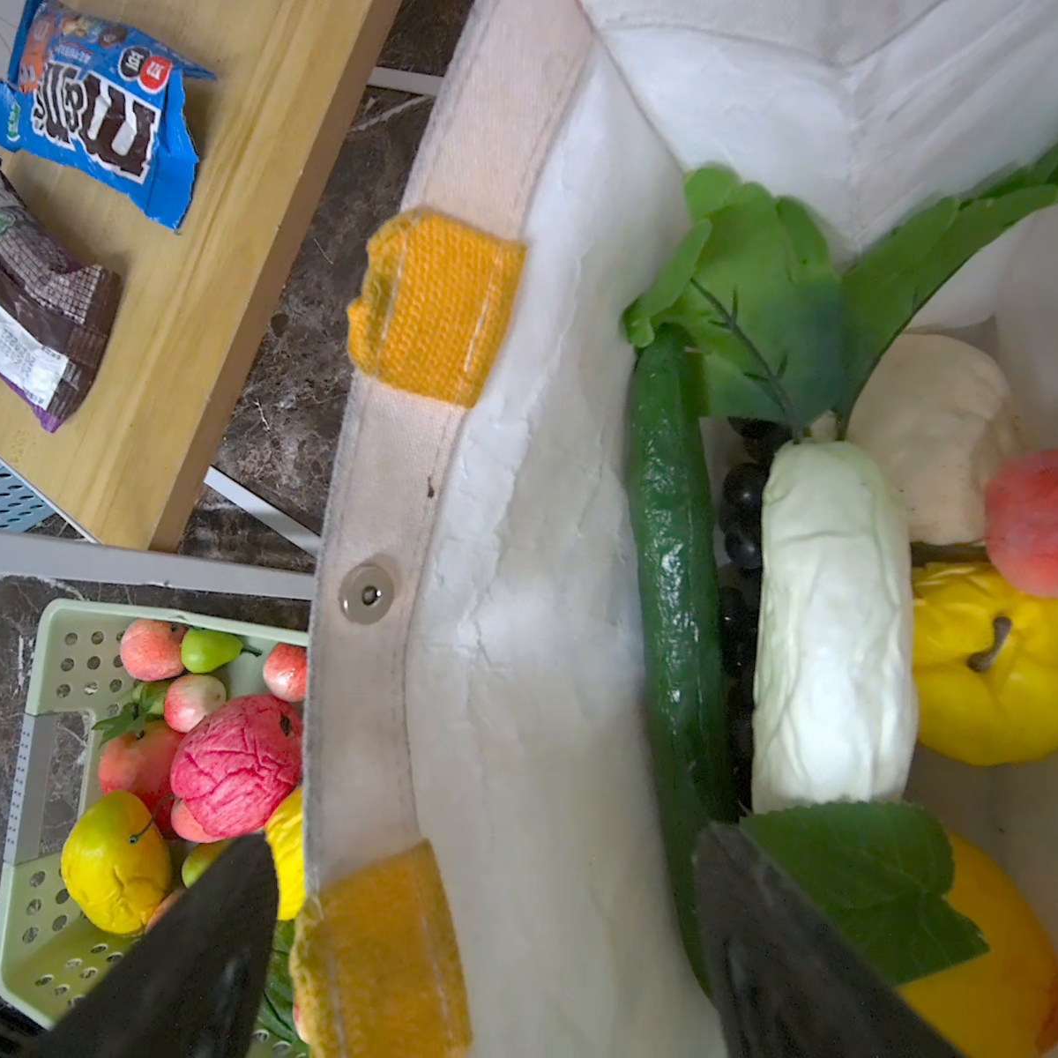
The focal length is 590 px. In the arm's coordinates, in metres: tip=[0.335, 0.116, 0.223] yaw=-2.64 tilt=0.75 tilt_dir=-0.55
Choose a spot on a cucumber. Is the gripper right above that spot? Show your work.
Cucumber: pixel (668, 460)
Spot straight below the gripper: (643, 726)
Error right in the picture ≈ 0.020 m
Error up in the picture ≈ 0.085 m
Picture right, in the arm's axes = (cos(yaw), sin(yaw)) = (cos(-2.64), sin(-2.64)) = (-0.877, -0.481)
Picture up, in the arm's axes = (-sin(yaw), cos(yaw)) = (0.481, -0.877)
Move = error right × picture right + error up × picture up = 0.020 × (-0.877, -0.481) + 0.085 × (0.481, -0.877) = (0.023, -0.084) m
New position = tip + move = (0.335, 0.116) + (0.023, -0.084) = (0.358, 0.032) m
Length of the move = √(0.023² + (-0.084)²) = 0.087 m
Lined up (within 0.02 m)? 0.087 ≥ 0.02, so no
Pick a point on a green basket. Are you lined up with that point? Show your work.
Green basket: pixel (51, 953)
Spot straight below the gripper: (643, 726)
Error right in the picture ≈ -0.354 m
Error up in the picture ≈ -0.142 m
Picture right, in the arm's axes = (cos(yaw), sin(yaw)) = (cos(-2.64), sin(-2.64)) = (-0.877, -0.481)
Picture up, in the arm's axes = (-sin(yaw), cos(yaw)) = (0.481, -0.877)
Move = error right × picture right + error up × picture up = -0.354 × (-0.877, -0.481) + (-0.142) × (0.481, -0.877) = (0.242, 0.295) m
New position = tip + move = (0.335, 0.116) + (0.242, 0.295) = (0.577, 0.411) m
Length of the move = √(0.242² + 0.295²) = 0.382 m
Lined up (within 0.02 m)? 0.382 ≥ 0.02, so no
